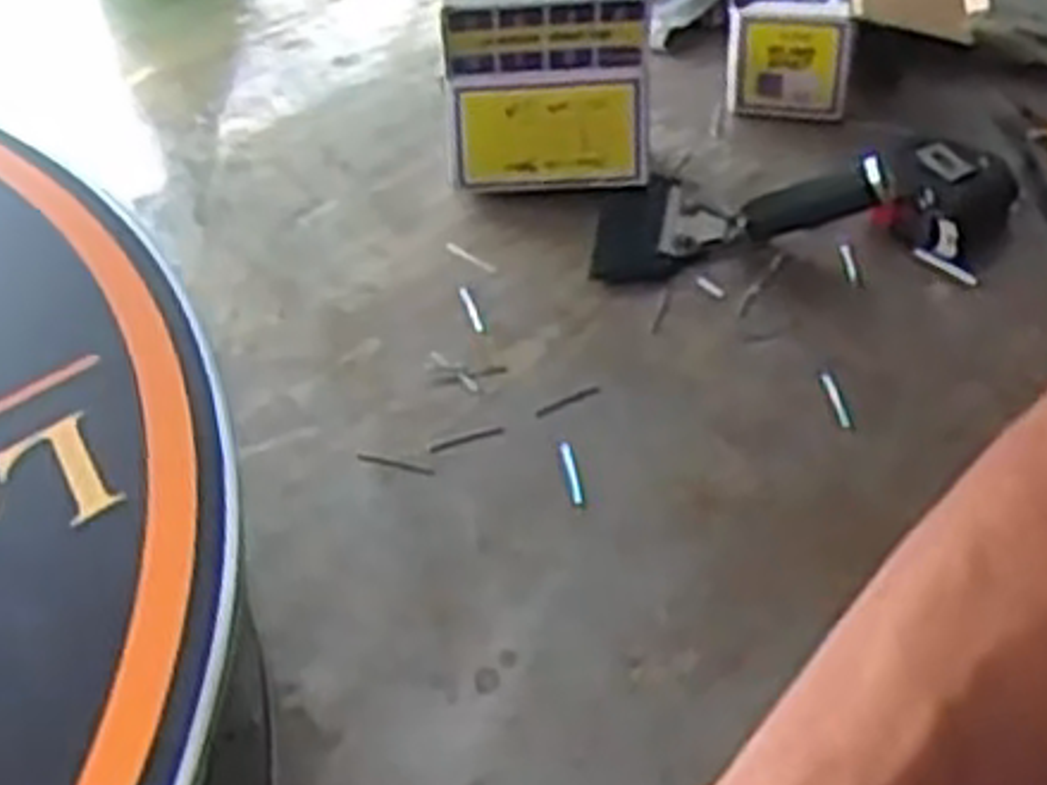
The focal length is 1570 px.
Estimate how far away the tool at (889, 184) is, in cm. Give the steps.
Edges: (599, 214), (1010, 211)
Physical size parallel to the image plane ≈ 25.3 cm
Apparent size = sqrt((1010 - 599)^2 + (214 - 211)^2) = 411 px
Depth = focal length * physical size / apparent size = 1570 * 25.3 / 411 = 96.6 cm
